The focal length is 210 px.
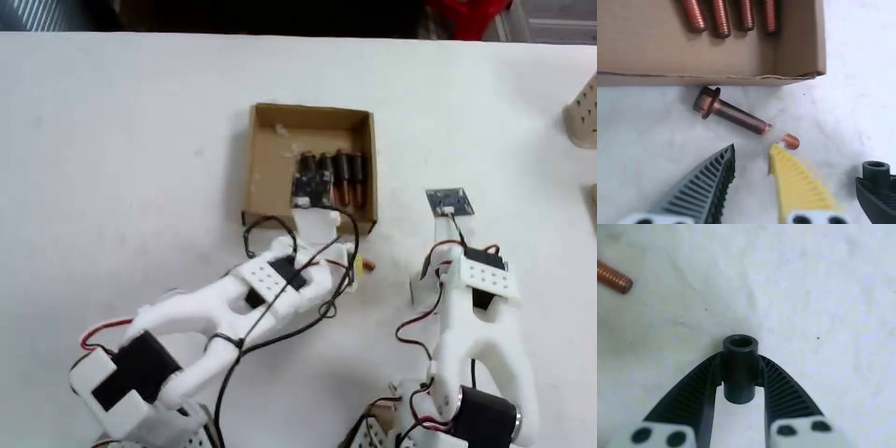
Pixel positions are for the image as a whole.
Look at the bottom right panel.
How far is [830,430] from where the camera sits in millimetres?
77

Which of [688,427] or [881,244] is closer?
[688,427]

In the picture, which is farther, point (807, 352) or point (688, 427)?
point (807, 352)

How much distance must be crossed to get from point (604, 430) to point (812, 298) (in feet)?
0.541

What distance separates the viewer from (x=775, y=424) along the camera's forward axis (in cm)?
7.8

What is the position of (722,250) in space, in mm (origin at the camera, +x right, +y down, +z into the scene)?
(-14, -45, 111)

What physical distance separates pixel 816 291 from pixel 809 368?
49 millimetres

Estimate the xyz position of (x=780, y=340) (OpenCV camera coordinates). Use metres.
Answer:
(0.019, 0.003, 0.129)

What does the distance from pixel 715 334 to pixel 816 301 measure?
6.2 centimetres

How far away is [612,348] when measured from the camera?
0.128m

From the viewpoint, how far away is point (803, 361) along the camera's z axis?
13.4cm

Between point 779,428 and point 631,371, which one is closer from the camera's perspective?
point 779,428

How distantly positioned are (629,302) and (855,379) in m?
0.147

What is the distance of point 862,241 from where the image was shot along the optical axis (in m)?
0.111

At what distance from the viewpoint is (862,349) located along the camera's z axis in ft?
0.438

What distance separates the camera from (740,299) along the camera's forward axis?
120mm

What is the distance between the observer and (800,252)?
0.113 metres

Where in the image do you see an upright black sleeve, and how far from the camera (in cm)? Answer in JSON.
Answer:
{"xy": [740, 366], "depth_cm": 11.5}
